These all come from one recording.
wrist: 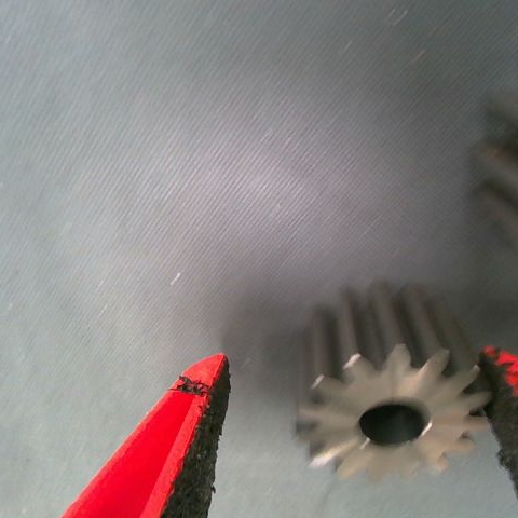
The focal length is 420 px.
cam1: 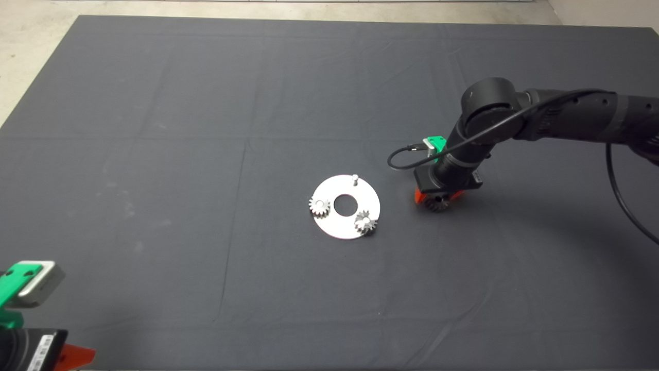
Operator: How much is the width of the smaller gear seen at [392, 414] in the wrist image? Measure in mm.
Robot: approximately 37 millimeters
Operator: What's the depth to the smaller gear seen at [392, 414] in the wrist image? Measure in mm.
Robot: approximately 95 millimeters
